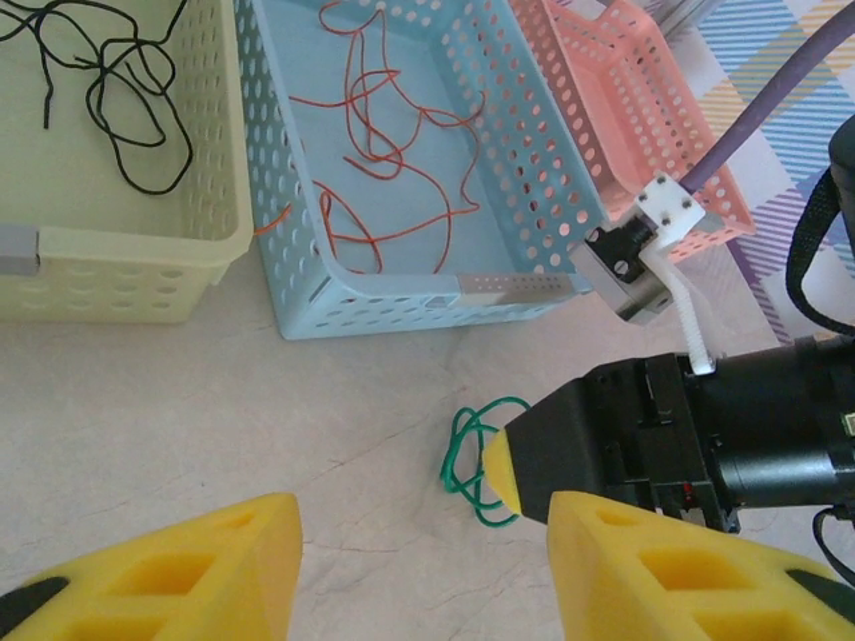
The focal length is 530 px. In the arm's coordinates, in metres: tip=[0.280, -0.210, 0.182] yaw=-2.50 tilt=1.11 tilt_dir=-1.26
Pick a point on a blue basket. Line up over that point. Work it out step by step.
Blue basket: pixel (485, 39)
Going straight down, the gripper lands at: (206, 592)
Offset right in the picture ≈ 0.115 m
Offset up in the picture ≈ 0.382 m
Picture right, in the arm's axes = (cos(yaw), sin(yaw)) = (cos(-2.50), sin(-2.50)) = (-0.801, -0.598)
Picture up, in the arm's axes = (-sin(yaw), cos(yaw)) = (0.598, -0.801)
Move = offset right × picture right + offset up × picture up = 0.115 × (-0.801, -0.598) + 0.382 × (0.598, -0.801) = (0.136, -0.375) m
Goal = tip + move = (0.280, -0.210) + (0.136, -0.375) = (0.416, -0.585) m
Distance to move = √(0.136² + (-0.375)²) = 0.399 m
Already lined up (within 0.02 m)? 0.399 ≥ 0.02, so no
